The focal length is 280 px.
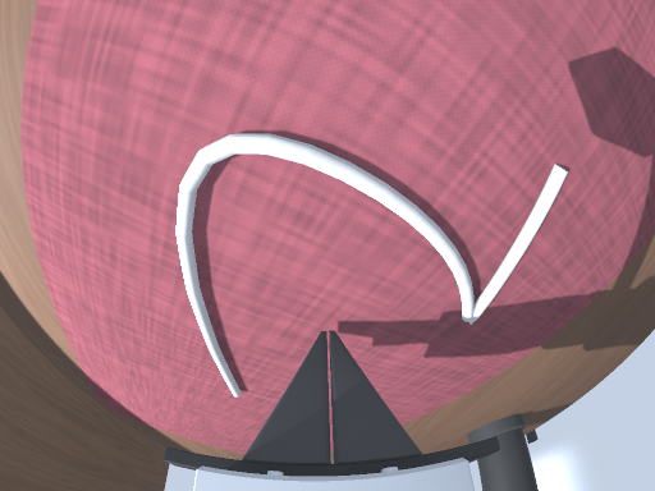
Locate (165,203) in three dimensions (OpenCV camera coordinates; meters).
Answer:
(-0.057, -0.015, 0.088)

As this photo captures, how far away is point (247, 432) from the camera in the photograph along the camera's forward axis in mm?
260

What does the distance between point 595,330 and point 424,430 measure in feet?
0.686

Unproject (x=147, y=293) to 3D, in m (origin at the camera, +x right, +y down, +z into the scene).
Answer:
(-0.087, 0.023, 0.117)

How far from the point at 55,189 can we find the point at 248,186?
0.305 ft

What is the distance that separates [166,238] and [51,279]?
11.2 cm

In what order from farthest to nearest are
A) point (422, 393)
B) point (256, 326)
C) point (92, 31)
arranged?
1. point (422, 393)
2. point (256, 326)
3. point (92, 31)

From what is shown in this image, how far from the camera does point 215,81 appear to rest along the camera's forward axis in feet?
0.212

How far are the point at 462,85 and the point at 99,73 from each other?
0.111 m

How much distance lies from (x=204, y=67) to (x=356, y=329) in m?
0.121

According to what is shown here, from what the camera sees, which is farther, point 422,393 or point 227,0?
point 422,393

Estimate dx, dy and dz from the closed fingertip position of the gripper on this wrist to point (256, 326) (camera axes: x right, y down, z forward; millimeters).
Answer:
(-34, -2, 6)

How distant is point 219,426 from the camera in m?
0.252

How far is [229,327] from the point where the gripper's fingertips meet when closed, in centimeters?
4.9

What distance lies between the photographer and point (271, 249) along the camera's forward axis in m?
0.100

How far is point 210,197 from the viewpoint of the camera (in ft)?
0.286

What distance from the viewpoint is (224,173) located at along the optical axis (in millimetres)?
82

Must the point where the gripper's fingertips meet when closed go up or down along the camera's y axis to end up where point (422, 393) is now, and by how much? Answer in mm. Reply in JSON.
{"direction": "down", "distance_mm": 70}

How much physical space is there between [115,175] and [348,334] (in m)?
0.122

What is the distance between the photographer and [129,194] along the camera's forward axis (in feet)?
0.279

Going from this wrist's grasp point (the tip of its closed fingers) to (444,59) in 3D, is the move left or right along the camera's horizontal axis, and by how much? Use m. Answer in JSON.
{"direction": "right", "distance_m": 0.031}

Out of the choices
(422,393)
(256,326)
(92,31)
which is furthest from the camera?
(422,393)

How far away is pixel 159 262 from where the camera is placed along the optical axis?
10.5 cm

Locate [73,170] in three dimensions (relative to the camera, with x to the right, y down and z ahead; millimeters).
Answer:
(-99, -29, 77)

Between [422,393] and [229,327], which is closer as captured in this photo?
[229,327]

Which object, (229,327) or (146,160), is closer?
(146,160)

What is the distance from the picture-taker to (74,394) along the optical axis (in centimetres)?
35.5
